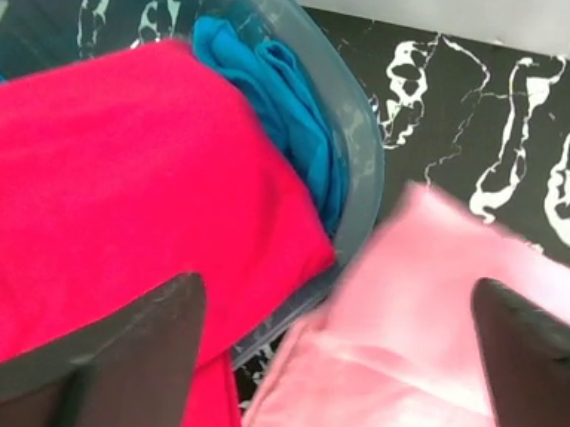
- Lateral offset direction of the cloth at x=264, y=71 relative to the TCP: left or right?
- Left.
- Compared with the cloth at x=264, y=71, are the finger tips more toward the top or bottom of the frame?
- Bottom.
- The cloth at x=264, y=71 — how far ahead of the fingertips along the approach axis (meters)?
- 0.153 m.
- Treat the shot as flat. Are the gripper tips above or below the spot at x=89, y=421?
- Above.
